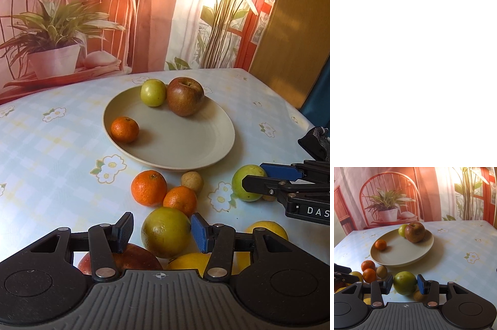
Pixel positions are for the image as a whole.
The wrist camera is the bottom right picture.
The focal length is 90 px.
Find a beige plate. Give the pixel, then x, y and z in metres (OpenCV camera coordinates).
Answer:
[402, 253], at (-0.038, 0.015, 0.268)

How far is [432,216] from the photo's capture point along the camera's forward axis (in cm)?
54.6

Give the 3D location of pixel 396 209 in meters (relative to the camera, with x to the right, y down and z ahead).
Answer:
(-0.109, -0.243, 0.528)

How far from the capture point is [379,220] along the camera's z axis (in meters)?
0.60

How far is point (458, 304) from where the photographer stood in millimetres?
52

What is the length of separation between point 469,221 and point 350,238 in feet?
2.19

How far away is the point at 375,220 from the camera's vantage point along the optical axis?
24.07 inches

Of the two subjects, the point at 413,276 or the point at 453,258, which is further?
the point at 453,258

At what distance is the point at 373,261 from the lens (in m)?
0.27

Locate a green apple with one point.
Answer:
[405, 283]

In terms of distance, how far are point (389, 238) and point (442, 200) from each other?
1.219ft

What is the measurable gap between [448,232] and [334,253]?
0.56 m

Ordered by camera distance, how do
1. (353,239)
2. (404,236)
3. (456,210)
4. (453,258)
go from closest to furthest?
(453,258)
(404,236)
(353,239)
(456,210)

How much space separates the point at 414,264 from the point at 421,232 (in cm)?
9.6

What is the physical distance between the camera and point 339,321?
0.03m

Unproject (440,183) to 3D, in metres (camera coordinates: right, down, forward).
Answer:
(0.145, -0.354, 0.403)

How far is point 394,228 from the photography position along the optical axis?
44.3 centimetres

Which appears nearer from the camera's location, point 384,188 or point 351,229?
point 384,188

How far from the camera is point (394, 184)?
429 mm
